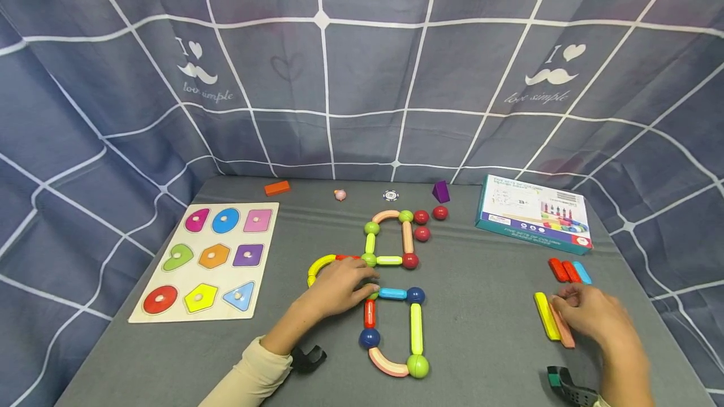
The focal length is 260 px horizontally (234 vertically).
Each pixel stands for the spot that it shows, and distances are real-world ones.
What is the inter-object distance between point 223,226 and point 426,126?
0.520 meters

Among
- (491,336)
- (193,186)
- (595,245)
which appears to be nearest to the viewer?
(491,336)

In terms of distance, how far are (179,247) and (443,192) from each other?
2.041ft

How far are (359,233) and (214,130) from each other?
41.1 cm

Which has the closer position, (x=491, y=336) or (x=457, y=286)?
(x=491, y=336)

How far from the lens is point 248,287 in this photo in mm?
510

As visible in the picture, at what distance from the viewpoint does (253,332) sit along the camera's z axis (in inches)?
18.04

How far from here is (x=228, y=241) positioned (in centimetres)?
58.0

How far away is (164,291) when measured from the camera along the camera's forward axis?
504mm

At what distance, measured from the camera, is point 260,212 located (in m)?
0.630

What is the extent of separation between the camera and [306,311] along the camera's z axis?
38.8cm

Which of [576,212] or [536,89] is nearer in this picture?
[536,89]

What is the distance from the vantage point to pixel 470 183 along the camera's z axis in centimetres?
70.3

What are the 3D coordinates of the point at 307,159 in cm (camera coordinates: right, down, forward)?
(-13.9, -11.7, 63.5)

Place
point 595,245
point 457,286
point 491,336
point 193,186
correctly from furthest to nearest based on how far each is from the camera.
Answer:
point 193,186 → point 595,245 → point 457,286 → point 491,336

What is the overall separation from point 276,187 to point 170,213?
0.245m

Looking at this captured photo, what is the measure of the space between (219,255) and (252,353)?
271mm

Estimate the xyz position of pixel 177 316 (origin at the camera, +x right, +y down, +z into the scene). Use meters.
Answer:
(-0.342, 0.230, 0.475)

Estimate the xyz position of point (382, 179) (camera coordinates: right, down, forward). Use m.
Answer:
(0.046, -0.071, 0.709)

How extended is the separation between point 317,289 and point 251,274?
0.196m

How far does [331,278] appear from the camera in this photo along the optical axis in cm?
42.4

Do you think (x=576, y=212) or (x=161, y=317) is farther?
(x=576, y=212)

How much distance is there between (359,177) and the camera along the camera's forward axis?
0.709 m
